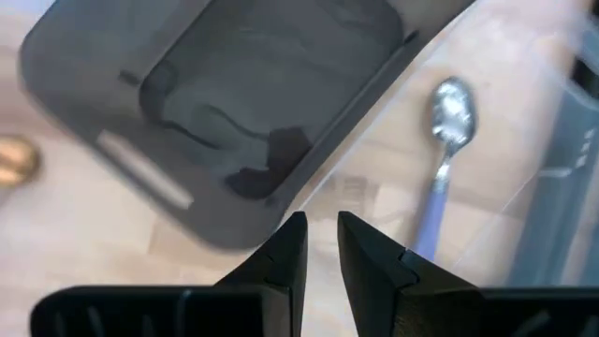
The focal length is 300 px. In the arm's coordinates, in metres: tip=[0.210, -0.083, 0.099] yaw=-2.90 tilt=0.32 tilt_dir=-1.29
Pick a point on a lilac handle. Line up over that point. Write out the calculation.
Lilac handle: pixel (431, 220)
Spot straight below the gripper: (314, 190)
Offset right in the picture: about 0.086 m
Offset up in the picture: about -0.021 m
Picture right, in the arm's axes = (cos(yaw), sin(yaw)) = (cos(-2.90), sin(-2.90)) = (-0.971, -0.239)
Picture up, in the arm's axes = (-sin(yaw), cos(yaw)) = (0.239, -0.971)
Move = offset right * picture right + offset up * picture up = 0.086 * (-0.971, -0.239) + (-0.021) * (0.239, -0.971) = (-0.089, 0.000) m
Goal = tip + move = (0.210, -0.083) + (-0.089, 0.000) = (0.121, -0.083) m
Length of the move = sqrt((-0.089)^2 + 0.000^2) = 0.089 m
Lined up before the move (within 0.02 m)? 0.089 >= 0.02, so no
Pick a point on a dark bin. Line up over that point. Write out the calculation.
Dark bin: pixel (225, 103)
Spot straight below the gripper: (314, 190)
Offset right in the picture: about -0.064 m
Offset up in the picture: about 0.062 m
Picture right, in the arm's axes = (cos(yaw), sin(yaw)) = (cos(-2.90), sin(-2.90)) = (-0.971, -0.239)
Picture up, in the arm's axes = (-sin(yaw), cos(yaw)) = (0.239, -0.971)
Move = offset right * picture right + offset up * picture up = -0.064 * (-0.971, -0.239) + 0.062 * (0.239, -0.971) = (0.077, -0.045) m
Goal = tip + move = (0.210, -0.083) + (0.077, -0.045) = (0.287, -0.128) m
Length of the move = sqrt(0.077^2 + (-0.045)^2) = 0.089 m
Lined up before the move (within 0.02 m)? 0.089 >= 0.02, so no
